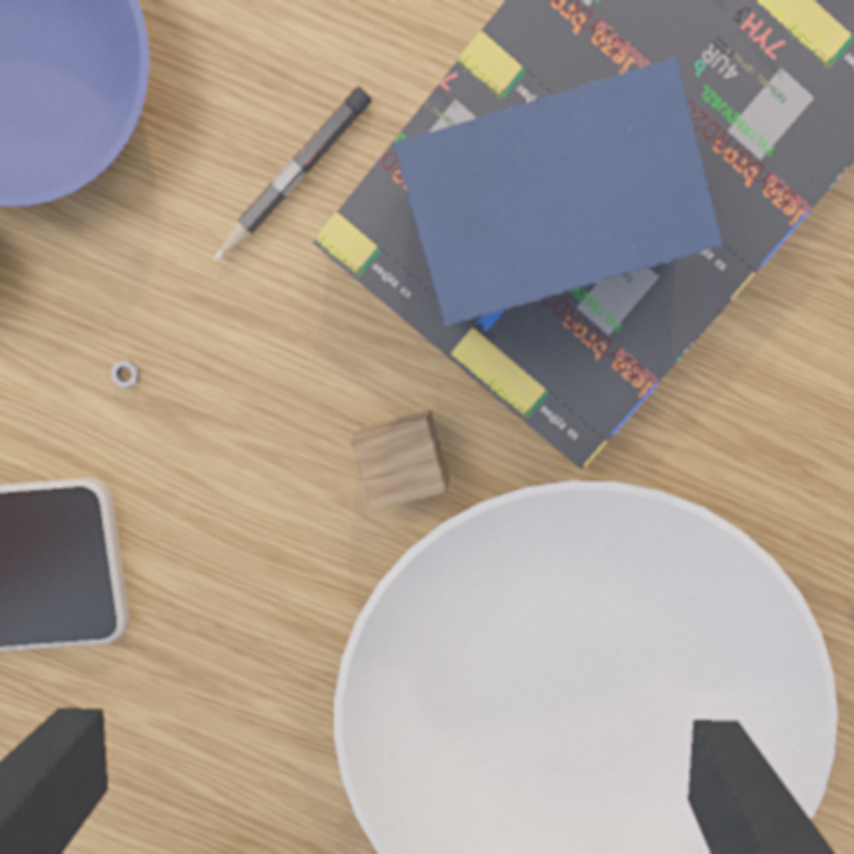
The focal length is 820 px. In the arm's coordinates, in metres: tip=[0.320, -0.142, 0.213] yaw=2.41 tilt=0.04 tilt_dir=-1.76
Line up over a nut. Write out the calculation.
Nut: pixel (120, 378)
Going straight down, the gripper lands at: (453, 484)
Gap right in the picture ~ -0.136 m
Gap up in the picture ~ 0.042 m
Picture right, in the arm's axes = (cos(yaw), sin(yaw)) = (cos(2.41), sin(2.41)) = (-0.744, 0.668)
Picture up, in the arm's axes = (-sin(yaw), cos(yaw)) = (-0.668, -0.744)
Move = gap right * picture right + gap up * picture up = -0.136 * (-0.744, 0.668) + 0.042 * (-0.668, -0.744) = (0.073, -0.122) m
Target = tip + move = (0.320, -0.142) + (0.073, -0.122) = (0.393, -0.264) m
Length of the move = sqrt(0.073**2 + (-0.122)**2) = 0.142 m
Lined up before the move (within 0.02 m)? 0.142 >= 0.02, so no
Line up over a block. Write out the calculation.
Block: pixel (401, 459)
Going straight down, the gripper lands at: (453, 484)
Gap right in the picture ~ -0.019 m
Gap up in the picture ~ 0.015 m
Picture right, in the arm's axes = (cos(yaw), sin(yaw)) = (cos(2.41), sin(2.41)) = (-0.744, 0.668)
Picture up, in the arm's axes = (-sin(yaw), cos(yaw)) = (-0.668, -0.744)
Move = gap right * picture right + gap up * picture up = -0.019 * (-0.744, 0.668) + 0.015 * (-0.668, -0.744) = (0.004, -0.024) m
Target = tip + move = (0.320, -0.142) + (0.004, -0.024) = (0.324, -0.166) m
Length of the move = sqrt(0.004**2 + (-0.024)**2) = 0.024 m
Lined up before the move (within 0.02 m)? 0.024 >= 0.02, so no
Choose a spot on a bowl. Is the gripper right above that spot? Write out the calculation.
Bowl: pixel (573, 676)
Going straight down, the gripper lands at: (453, 484)
Gap right in the picture ~ 0.052 m
Gap up in the picture ~ -0.080 m
Picture right, in the arm's axes = (cos(yaw), sin(yaw)) = (cos(2.41), sin(2.41)) = (-0.744, 0.668)
Picture up, in the arm's axes = (-sin(yaw), cos(yaw)) = (-0.668, -0.744)
Move = gap right * picture right + gap up * picture up = 0.052 * (-0.744, 0.668) + (-0.080) * (-0.668, -0.744) = (0.015, 0.094) m
Target = tip + move = (0.320, -0.142) + (0.015, 0.094) = (0.335, -0.048) m
Length of the move = sqrt(0.015**2 + 0.094**2) = 0.095 m
Lined up (within 0.02 m)? 0.095 >= 0.02, so no
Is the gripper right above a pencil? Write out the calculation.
Pencil: pixel (298, 168)
Going straight down, the gripper lands at: (453, 484)
Gap right in the picture ~ -0.061 m
Gap up in the picture ~ 0.124 m
Picture right, in the arm's axes = (cos(yaw), sin(yaw)) = (cos(2.41), sin(2.41)) = (-0.744, 0.668)
Picture up, in the arm's axes = (-sin(yaw), cos(yaw)) = (-0.668, -0.744)
Move = gap right * picture right + gap up * picture up = -0.061 * (-0.744, 0.668) + 0.124 * (-0.668, -0.744) = (-0.037, -0.133) m
Target = tip + move = (0.320, -0.142) + (-0.037, -0.133) = (0.283, -0.275) m
Length of the move = sqrt((-0.037)**2 + (-0.133)**2) = 0.138 m
Lined up (within 0.02 m)? 0.138 >= 0.02, so no
